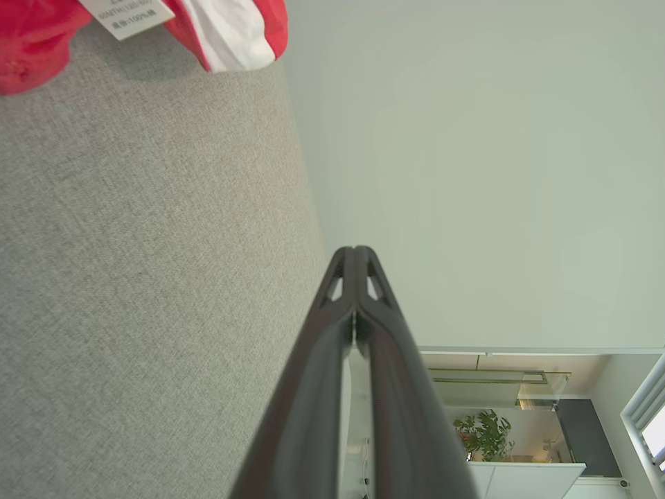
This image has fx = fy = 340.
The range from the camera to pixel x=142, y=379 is 166 mm.
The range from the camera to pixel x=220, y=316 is 218 mm.
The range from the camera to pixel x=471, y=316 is 892 mm.
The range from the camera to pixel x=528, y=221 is 721 mm.
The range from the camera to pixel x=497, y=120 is 626 mm.
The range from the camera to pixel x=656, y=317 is 780 mm.
